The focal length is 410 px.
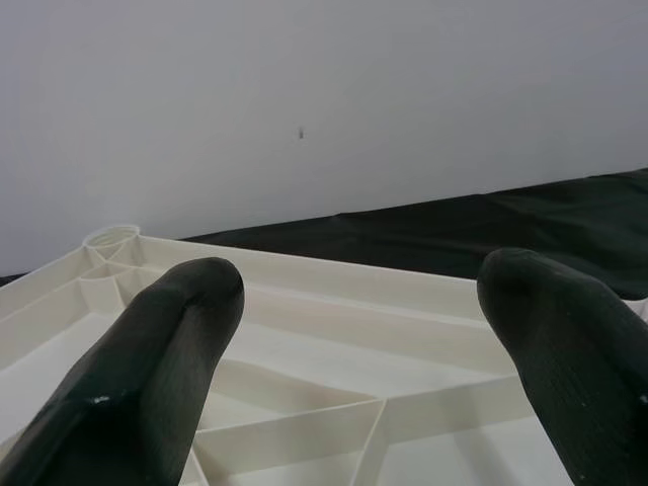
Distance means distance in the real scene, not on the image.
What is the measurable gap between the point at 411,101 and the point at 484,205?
0.516 ft

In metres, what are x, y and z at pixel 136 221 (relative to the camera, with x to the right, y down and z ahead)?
(-0.204, -0.023, 0.441)

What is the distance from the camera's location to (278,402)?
22.1 centimetres

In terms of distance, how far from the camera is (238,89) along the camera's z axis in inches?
16.66

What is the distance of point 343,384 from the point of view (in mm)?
238

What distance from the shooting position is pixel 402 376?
245 mm

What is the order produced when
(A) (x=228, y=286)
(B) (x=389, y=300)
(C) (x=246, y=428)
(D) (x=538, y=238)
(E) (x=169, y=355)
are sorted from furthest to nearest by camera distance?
1. (D) (x=538, y=238)
2. (B) (x=389, y=300)
3. (C) (x=246, y=428)
4. (A) (x=228, y=286)
5. (E) (x=169, y=355)

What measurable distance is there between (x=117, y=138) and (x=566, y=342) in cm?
44.2

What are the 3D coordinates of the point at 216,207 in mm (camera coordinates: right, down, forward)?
(-124, -40, 463)

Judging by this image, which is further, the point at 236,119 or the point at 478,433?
the point at 236,119

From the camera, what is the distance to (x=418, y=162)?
1.647 ft

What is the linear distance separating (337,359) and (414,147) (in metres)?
0.313

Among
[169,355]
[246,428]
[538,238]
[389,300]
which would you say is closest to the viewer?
[169,355]

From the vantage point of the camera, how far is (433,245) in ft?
1.331

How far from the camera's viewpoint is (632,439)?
0.187 ft

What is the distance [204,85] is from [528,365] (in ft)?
1.348

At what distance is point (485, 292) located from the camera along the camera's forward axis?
0.318 ft

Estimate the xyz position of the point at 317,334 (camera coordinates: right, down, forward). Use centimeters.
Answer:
(-0.6, 6.3, 28.2)

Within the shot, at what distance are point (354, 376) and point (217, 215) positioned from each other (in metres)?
0.284

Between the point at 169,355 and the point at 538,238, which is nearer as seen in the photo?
the point at 169,355

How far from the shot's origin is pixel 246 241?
44.1 centimetres

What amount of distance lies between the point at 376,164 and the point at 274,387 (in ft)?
1.091

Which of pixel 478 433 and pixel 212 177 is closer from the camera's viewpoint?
pixel 478 433
